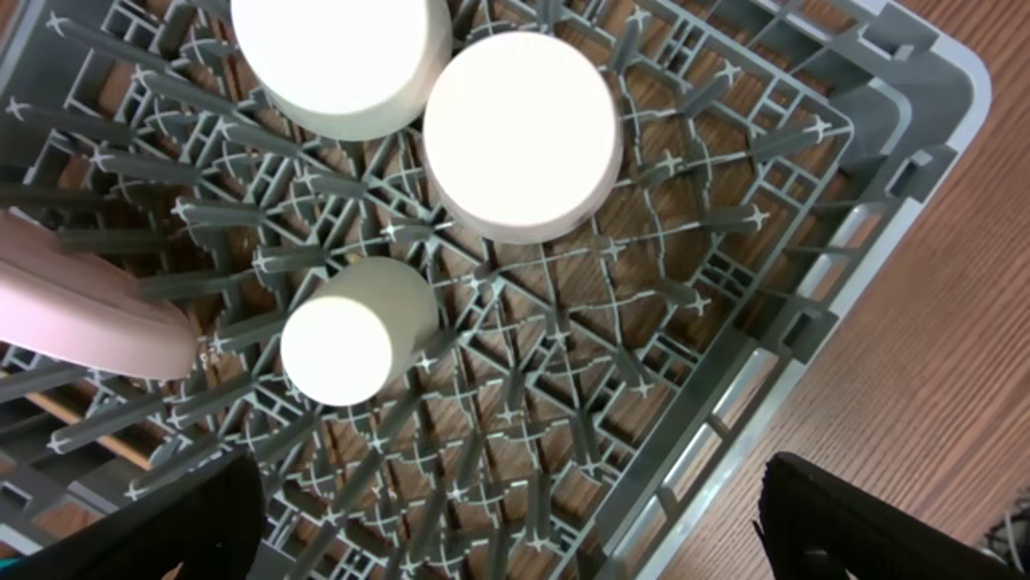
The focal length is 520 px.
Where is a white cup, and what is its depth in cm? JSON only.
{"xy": [359, 329], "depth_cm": 25.7}
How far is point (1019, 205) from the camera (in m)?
0.341
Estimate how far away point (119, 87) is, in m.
0.360
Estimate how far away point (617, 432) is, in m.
0.367
